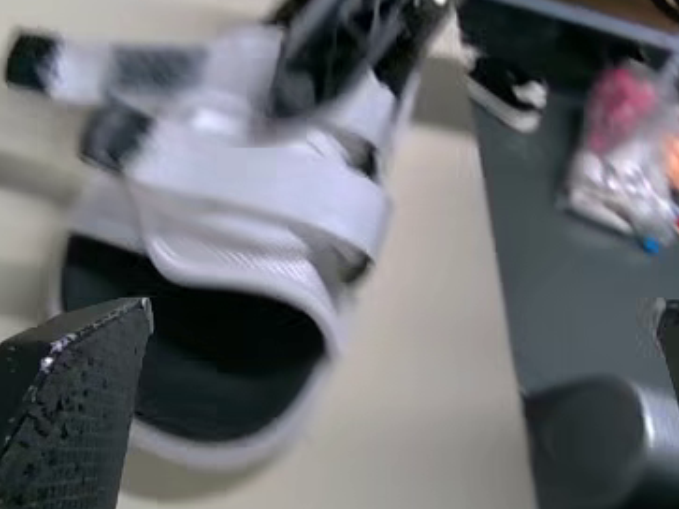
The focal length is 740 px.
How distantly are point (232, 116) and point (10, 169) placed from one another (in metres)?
0.102

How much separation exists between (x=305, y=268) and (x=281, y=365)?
0.034 meters

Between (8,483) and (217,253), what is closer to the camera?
(8,483)

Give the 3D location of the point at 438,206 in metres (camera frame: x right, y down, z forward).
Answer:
(0.046, -0.022, 0.338)

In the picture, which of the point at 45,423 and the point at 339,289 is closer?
the point at 45,423

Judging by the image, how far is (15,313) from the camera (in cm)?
24.6

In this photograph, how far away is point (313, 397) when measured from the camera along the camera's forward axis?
24.6 cm

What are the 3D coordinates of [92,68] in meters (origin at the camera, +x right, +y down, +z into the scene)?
(-0.089, -0.067, 0.266)

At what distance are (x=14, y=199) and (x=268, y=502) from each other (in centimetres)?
15.0

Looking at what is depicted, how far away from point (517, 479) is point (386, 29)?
163 millimetres

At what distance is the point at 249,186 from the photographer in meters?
0.233

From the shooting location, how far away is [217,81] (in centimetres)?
25.6

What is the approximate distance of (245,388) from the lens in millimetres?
236

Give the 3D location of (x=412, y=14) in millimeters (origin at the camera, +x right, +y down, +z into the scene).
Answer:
(27, -89, 273)

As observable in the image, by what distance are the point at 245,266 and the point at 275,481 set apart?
0.225ft

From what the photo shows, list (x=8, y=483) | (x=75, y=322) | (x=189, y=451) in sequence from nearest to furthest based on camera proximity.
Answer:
(x=8, y=483)
(x=75, y=322)
(x=189, y=451)

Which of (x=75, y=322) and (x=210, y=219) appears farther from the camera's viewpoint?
(x=210, y=219)

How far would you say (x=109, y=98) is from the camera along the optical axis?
10.27 inches

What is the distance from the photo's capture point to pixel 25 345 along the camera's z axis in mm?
75

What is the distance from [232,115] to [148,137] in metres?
0.029

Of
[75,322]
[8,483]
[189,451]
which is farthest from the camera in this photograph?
[189,451]

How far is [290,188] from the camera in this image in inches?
9.25

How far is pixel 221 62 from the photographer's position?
0.259 metres
